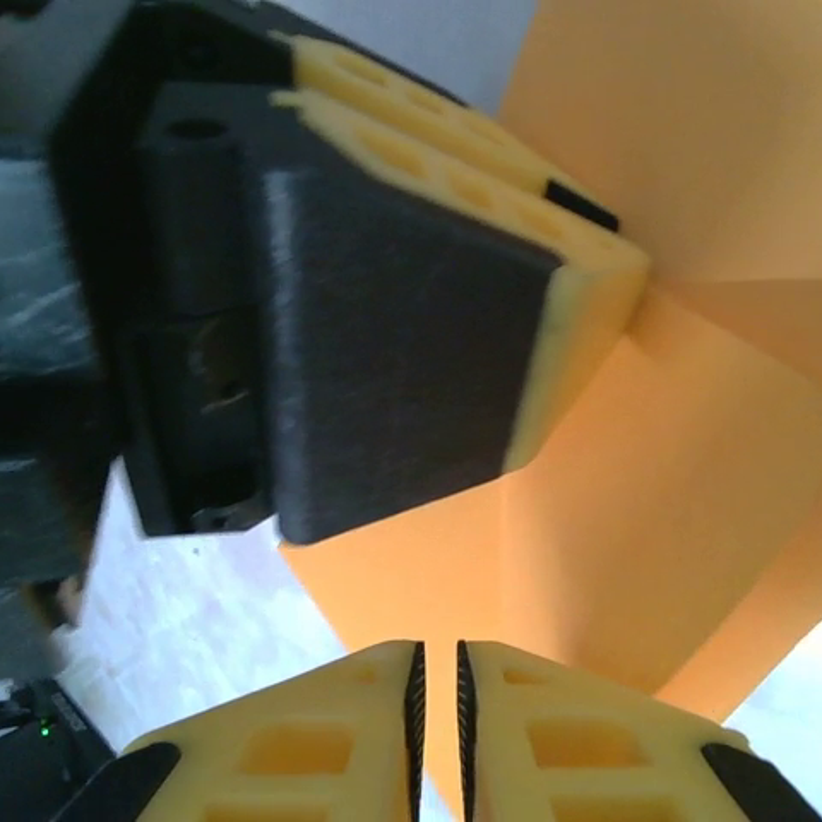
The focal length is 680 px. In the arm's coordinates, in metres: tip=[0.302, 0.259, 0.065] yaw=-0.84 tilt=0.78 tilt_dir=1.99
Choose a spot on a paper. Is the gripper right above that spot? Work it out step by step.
Paper: pixel (696, 497)
Where the gripper would land: (636, 548)
Offset right in the picture ≈ 0.011 m
Offset up in the picture ≈ 0.013 m
Picture right, in the arm's axes = (cos(yaw), sin(yaw)) = (cos(-0.84), sin(-0.84)) = (0.667, -0.745)
Picture up, in the arm's axes = (-sin(yaw), cos(yaw)) = (0.745, 0.667)
Move = offset right * picture right + offset up * picture up = 0.011 * (0.667, -0.745) + 0.013 * (0.745, 0.667) = (0.017, 0.000) m
Goal = tip + move = (0.302, 0.259) + (0.017, 0.000) = (0.319, 0.259) m
Length of the move = sqrt(0.017^2 + 0.000^2) = 0.017 m
Lined up (within 0.02 m)? 0.017 < 0.02, so yes
